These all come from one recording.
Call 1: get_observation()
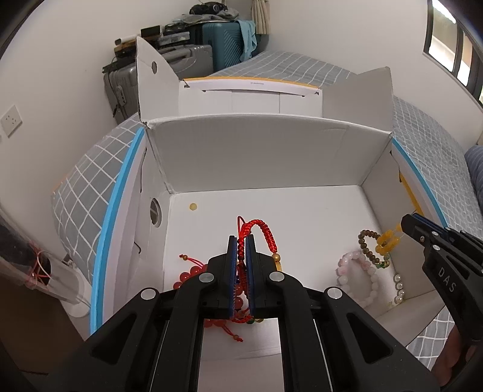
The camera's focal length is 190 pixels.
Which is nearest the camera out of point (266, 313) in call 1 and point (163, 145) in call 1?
point (266, 313) in call 1
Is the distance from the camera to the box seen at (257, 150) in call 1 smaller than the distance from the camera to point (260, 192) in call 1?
yes
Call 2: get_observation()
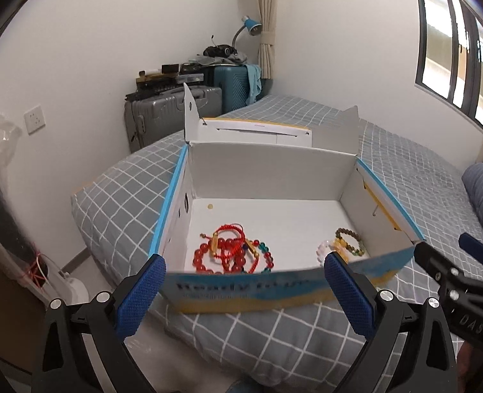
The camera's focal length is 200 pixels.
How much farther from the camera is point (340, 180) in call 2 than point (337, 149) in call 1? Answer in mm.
163 millimetres
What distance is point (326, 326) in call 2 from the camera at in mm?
about 201 millimetres
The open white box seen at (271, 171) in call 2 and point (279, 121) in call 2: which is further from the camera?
point (279, 121) in call 2
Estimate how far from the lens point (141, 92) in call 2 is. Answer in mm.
about 684 millimetres
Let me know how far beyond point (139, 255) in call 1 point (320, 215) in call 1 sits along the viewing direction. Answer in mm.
about 105 millimetres
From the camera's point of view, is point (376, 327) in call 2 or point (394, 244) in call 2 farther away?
point (394, 244) in call 2
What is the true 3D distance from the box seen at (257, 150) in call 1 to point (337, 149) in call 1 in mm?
about 113 millimetres
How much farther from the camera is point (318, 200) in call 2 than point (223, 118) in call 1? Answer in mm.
238 millimetres
